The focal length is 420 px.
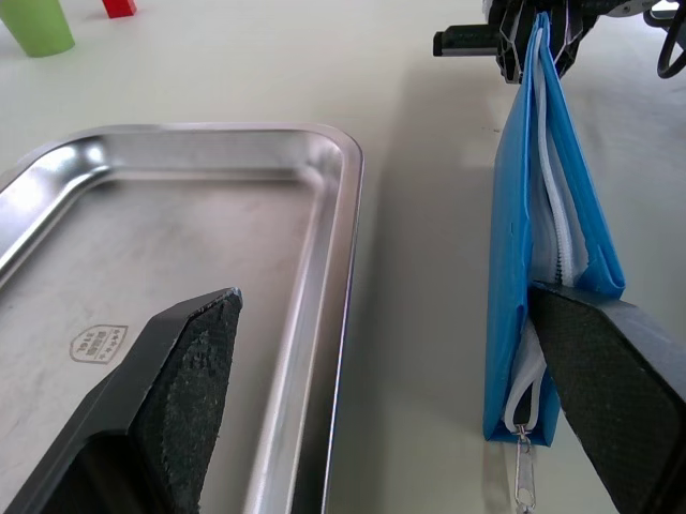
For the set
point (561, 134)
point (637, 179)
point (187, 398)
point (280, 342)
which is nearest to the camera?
point (187, 398)

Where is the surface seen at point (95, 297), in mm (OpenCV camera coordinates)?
(-130, 22, 217)

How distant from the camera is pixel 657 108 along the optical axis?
0.958ft

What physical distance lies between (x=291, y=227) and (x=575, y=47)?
0.184 metres

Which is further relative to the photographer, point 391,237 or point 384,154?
point 384,154

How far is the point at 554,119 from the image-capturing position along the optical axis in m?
0.122

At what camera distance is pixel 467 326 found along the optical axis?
0.585 feet

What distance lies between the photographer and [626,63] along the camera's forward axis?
0.341 metres

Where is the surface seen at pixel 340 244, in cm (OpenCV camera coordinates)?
(-0.2, -0.5, 18.8)

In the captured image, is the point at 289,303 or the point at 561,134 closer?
the point at 561,134

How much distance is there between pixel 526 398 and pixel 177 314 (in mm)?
91

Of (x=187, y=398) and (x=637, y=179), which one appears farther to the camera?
(x=637, y=179)

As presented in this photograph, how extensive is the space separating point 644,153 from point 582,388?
24.5 centimetres

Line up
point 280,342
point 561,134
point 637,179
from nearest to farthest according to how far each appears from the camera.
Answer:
point 561,134
point 280,342
point 637,179

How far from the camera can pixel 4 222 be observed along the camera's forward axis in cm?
24.5

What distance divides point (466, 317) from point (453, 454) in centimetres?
5.8

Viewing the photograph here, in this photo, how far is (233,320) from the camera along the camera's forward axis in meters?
0.098

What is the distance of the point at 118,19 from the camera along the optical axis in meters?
0.563

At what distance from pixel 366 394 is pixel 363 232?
0.304 feet

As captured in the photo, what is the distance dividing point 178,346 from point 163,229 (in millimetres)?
200

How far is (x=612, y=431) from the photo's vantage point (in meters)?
0.069

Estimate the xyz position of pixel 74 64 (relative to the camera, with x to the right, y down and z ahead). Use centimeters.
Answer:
(-30.1, -21.2, 46.0)

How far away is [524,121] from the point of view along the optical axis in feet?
0.417
